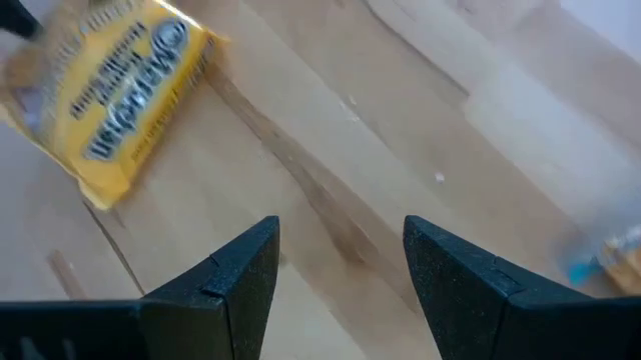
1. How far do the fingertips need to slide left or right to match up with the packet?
Left: 13.5 centimetres
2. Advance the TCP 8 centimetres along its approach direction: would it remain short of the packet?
Yes
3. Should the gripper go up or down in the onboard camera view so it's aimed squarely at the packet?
Up
